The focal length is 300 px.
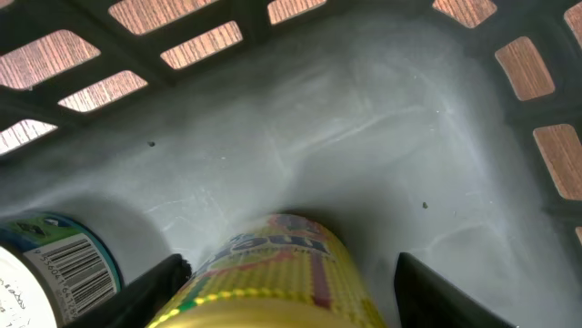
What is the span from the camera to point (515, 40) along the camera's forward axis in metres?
0.093

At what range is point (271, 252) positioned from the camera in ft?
0.247

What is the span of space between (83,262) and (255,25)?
10.7 centimetres

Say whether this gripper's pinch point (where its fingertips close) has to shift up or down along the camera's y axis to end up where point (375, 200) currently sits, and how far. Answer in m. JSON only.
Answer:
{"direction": "up", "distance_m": 0.019}

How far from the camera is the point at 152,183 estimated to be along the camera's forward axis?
0.122m

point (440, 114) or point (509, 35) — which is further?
point (440, 114)

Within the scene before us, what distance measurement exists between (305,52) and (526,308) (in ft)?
0.440

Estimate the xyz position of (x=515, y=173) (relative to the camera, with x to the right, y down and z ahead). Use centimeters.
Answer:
(8.6, 0.3, 11.2)

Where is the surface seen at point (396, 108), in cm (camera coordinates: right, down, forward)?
(4.2, -2.2, 11.7)

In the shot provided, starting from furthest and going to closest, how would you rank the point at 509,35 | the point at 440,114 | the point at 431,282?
the point at 440,114 → the point at 509,35 → the point at 431,282

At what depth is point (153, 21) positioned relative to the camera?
112mm

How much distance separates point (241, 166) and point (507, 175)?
10.5 centimetres

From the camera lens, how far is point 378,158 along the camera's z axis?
0.119m

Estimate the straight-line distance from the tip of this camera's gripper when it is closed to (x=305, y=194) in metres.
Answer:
0.035

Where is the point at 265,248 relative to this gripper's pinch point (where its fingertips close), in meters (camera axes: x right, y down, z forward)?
(-0.006, -0.012, -0.017)

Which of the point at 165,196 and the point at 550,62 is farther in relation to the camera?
the point at 165,196

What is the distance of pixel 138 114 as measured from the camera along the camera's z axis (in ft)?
0.373

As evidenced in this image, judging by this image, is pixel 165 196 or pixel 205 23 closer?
pixel 205 23

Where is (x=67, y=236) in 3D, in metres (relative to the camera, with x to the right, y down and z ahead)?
(-0.087, 0.028, 0.113)

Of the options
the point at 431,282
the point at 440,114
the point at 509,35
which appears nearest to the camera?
the point at 431,282

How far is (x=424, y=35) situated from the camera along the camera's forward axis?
0.358 ft

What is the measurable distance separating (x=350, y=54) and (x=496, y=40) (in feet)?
0.159

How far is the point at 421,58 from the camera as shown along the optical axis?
11.2 cm

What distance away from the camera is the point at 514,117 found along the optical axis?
10.6cm

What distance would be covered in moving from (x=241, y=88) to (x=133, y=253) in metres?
0.084

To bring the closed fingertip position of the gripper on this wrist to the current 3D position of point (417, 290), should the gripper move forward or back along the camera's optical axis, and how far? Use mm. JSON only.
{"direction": "back", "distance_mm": 19}

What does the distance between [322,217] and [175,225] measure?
0.062 m
